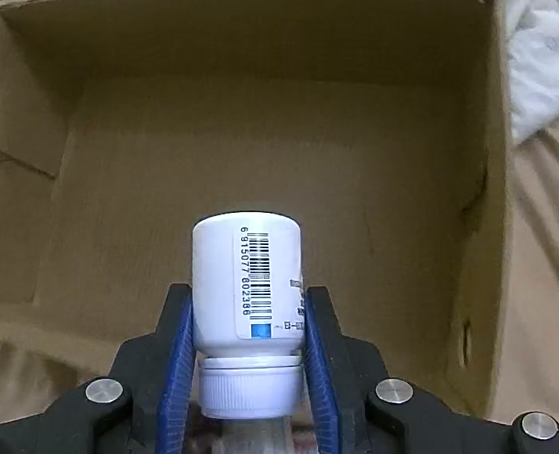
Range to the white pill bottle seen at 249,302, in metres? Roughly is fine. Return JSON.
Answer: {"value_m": 0.11}
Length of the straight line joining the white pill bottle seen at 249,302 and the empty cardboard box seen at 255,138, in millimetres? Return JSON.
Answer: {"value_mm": 205}
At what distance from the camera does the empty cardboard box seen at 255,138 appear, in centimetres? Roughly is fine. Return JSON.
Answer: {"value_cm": 30}
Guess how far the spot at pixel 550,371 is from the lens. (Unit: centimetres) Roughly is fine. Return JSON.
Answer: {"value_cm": 23}
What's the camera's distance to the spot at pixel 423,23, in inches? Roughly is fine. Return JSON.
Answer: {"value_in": 8}
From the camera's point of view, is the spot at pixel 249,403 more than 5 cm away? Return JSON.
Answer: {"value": true}
